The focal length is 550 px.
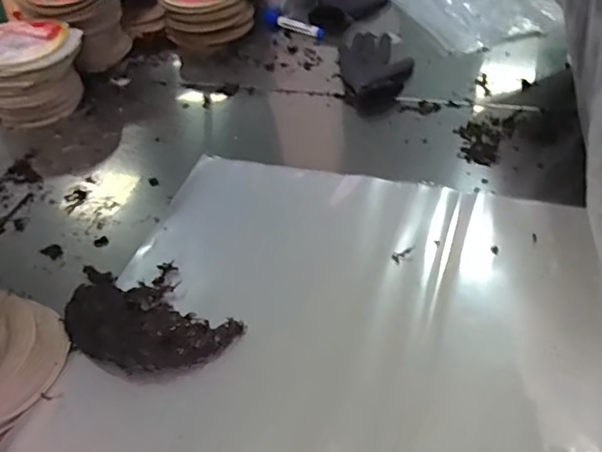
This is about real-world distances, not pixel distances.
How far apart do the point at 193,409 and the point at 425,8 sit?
2.881 ft

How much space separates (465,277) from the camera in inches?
25.58

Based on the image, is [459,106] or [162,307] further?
[459,106]

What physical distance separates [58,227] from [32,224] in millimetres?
39

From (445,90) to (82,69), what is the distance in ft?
1.962

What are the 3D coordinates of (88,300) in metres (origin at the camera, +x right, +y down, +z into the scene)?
(-0.234, 0.085, 0.619)

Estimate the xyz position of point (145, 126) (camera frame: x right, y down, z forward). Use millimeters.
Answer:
(-239, -148, 898)

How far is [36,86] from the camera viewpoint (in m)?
0.869

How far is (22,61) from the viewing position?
86.7cm

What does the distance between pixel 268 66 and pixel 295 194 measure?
1.293 ft

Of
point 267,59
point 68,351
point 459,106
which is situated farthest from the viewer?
point 267,59

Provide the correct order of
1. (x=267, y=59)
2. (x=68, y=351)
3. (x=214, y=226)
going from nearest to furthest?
(x=68, y=351), (x=214, y=226), (x=267, y=59)

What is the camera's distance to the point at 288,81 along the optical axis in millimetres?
946

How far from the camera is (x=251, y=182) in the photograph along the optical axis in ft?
2.276

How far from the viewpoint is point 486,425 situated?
0.623m

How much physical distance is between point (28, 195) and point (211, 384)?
1.393ft

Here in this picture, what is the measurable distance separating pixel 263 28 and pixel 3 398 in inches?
30.76

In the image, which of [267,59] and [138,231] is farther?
[267,59]

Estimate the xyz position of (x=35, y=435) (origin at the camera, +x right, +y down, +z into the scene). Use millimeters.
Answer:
(-245, 195, 504)

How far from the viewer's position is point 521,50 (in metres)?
0.949

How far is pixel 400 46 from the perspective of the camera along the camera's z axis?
0.977 meters

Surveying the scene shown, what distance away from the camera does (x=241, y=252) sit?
644mm
